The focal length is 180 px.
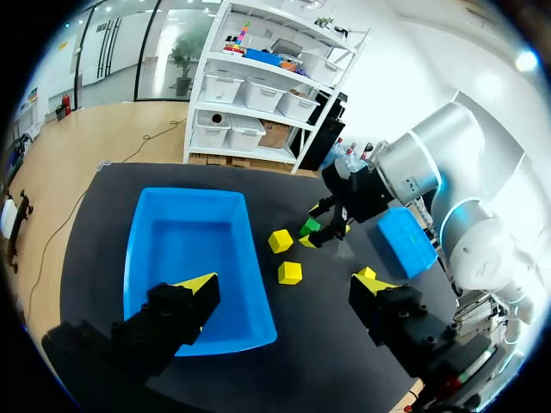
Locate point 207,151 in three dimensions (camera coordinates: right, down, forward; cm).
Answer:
(-63.8, -50.0, 137.2)

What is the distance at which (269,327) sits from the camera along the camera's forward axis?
17.4cm

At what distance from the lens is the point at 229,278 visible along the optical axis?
25.9 centimetres

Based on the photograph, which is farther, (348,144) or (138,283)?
(348,144)

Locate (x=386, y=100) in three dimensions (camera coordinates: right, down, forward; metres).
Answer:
(1.488, -1.608, 1.972)

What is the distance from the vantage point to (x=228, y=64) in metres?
1.20

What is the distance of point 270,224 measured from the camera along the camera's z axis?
1.211ft

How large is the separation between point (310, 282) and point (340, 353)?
14.9cm

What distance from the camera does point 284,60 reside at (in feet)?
3.59

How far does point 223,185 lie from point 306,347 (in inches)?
14.17

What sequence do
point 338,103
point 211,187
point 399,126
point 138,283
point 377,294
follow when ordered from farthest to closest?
point 399,126, point 338,103, point 211,187, point 138,283, point 377,294

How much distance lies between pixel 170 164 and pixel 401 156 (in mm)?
458

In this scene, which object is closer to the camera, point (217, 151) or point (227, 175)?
point (227, 175)

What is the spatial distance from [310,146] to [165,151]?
4.696 feet

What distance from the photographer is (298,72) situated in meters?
1.17

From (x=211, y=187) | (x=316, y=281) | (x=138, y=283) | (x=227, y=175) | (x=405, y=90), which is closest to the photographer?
(x=138, y=283)

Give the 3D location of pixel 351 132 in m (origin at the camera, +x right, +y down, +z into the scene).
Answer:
(0.983, -1.139, 2.330)

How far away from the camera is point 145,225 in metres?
0.22

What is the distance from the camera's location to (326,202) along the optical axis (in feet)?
1.28

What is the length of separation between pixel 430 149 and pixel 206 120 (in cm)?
146.6

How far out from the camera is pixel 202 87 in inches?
42.78

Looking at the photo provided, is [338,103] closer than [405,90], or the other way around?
[338,103]

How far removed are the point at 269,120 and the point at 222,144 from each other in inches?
18.90
